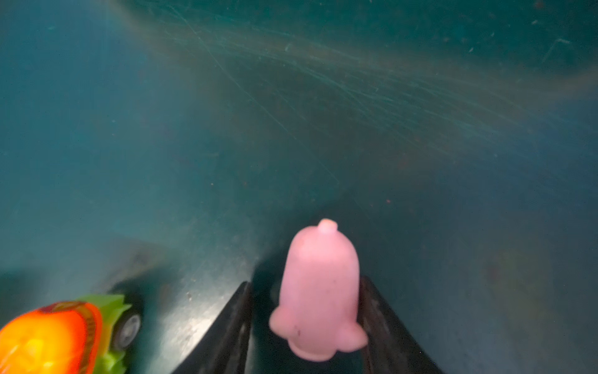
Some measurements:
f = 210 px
In gripper coordinates, the offset from the fingertips to the pink pig at (320, 275) is 0.9 cm to the right, 1.8 cm up and 0.7 cm back.
